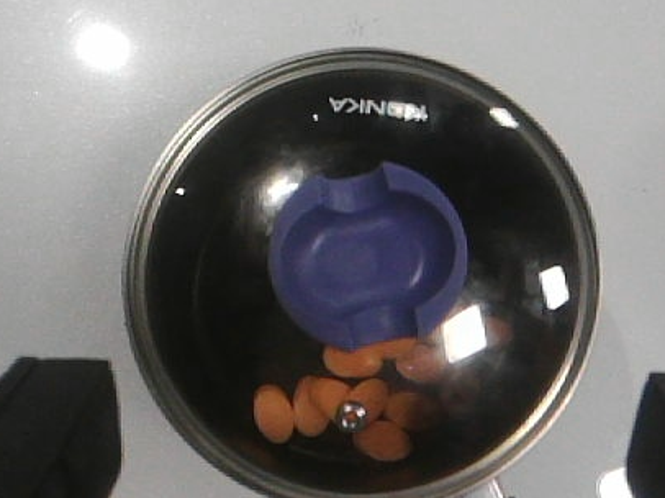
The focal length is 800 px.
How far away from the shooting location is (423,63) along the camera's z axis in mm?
309

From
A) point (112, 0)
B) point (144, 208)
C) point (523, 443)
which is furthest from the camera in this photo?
point (112, 0)

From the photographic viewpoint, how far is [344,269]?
9.80 inches

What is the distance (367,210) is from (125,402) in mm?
184

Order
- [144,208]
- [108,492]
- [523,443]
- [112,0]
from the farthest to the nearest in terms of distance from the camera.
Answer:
[112,0], [144,208], [523,443], [108,492]

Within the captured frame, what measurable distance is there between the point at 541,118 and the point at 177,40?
0.609 ft

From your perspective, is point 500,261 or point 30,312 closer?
point 500,261

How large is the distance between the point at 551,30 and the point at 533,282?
0.169m

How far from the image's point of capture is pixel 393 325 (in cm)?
24.6

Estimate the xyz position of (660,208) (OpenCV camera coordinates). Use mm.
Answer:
(160, -20, 386)

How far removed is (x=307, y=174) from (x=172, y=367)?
0.278 ft

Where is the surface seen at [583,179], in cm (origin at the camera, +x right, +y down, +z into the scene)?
(12.3, -3.4, 38.9)

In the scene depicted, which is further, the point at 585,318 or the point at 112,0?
the point at 112,0

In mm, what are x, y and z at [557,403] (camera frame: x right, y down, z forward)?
(81, 55, 286)

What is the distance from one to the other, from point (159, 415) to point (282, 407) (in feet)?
0.356

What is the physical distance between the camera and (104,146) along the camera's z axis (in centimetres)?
39.8

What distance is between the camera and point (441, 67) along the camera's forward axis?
0.308m

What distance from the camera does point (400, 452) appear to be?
287mm

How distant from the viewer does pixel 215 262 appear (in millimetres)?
301

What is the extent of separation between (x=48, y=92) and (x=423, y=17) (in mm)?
189

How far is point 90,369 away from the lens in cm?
10.5

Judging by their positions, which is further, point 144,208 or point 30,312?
point 30,312

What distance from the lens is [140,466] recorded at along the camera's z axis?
37.4 cm
